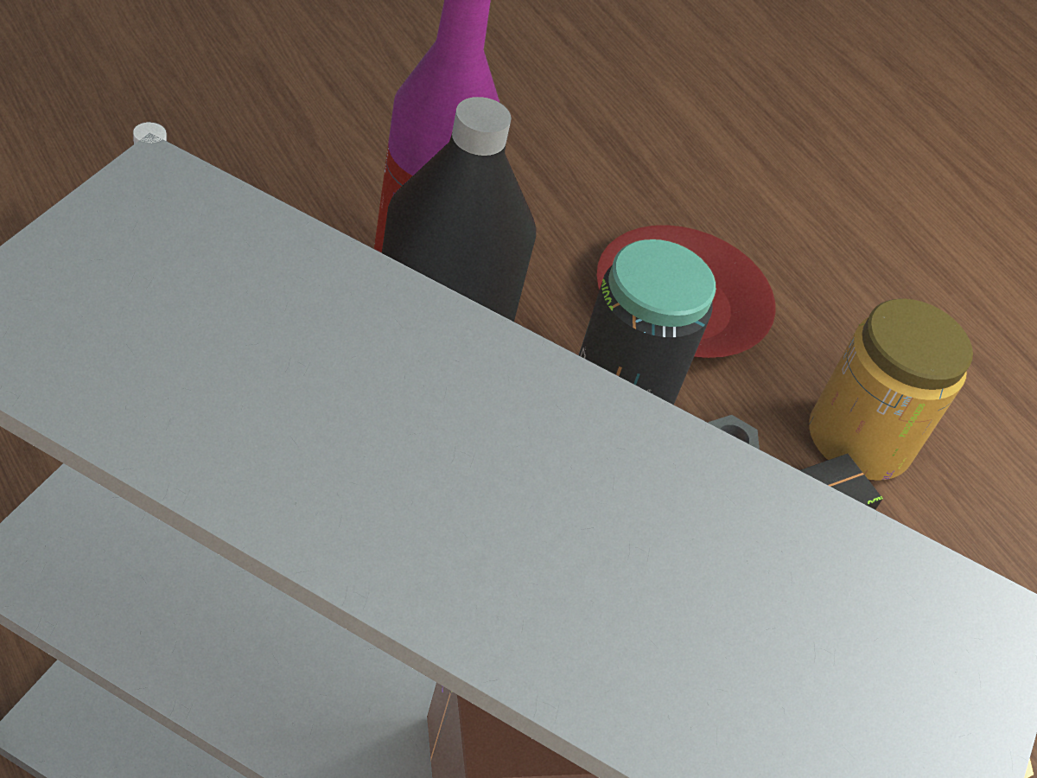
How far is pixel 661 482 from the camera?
1.730 feet

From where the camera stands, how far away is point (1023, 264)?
48.14 inches

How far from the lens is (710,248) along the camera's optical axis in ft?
3.723

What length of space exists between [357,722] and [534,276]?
54.4cm

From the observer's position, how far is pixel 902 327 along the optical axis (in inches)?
37.55

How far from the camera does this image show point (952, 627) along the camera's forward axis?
0.507m

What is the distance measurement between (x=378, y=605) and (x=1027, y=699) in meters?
0.242

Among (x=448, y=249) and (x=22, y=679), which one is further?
(x=22, y=679)

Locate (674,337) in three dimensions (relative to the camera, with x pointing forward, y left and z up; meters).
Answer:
(0.891, -0.105, 0.034)

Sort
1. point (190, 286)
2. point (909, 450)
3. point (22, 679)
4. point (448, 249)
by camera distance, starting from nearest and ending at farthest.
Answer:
point (190, 286) < point (448, 249) < point (22, 679) < point (909, 450)

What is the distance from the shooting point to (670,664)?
1.555 ft

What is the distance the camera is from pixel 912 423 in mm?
958

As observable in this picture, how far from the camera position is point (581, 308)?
1082 mm

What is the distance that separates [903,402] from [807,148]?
0.414 metres

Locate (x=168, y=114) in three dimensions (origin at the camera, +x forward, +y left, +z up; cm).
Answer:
(114.5, 30.1, 23.6)

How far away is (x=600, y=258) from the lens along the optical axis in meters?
1.125

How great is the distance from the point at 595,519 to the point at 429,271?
0.919 feet

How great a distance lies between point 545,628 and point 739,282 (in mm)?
691

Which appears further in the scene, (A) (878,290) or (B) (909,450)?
(A) (878,290)

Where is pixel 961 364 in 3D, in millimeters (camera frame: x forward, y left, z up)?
(939, -313, 17)

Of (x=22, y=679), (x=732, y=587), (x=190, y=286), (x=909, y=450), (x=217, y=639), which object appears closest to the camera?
(x=732, y=587)

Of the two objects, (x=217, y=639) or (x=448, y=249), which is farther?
(x=448, y=249)

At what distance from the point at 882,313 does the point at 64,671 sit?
0.601 m
